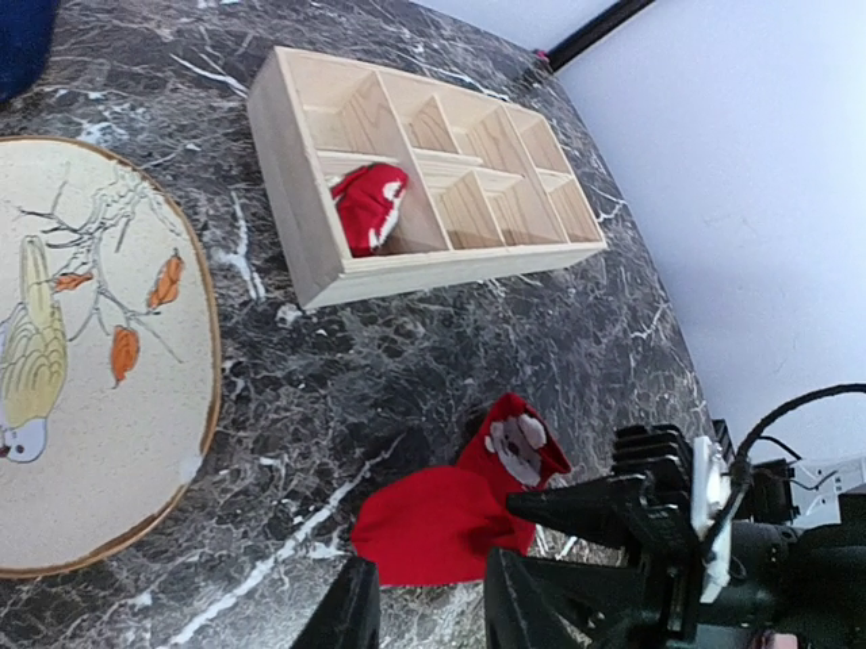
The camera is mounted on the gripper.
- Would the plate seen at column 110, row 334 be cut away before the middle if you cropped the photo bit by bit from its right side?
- No.
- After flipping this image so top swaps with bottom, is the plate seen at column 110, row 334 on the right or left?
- Left.
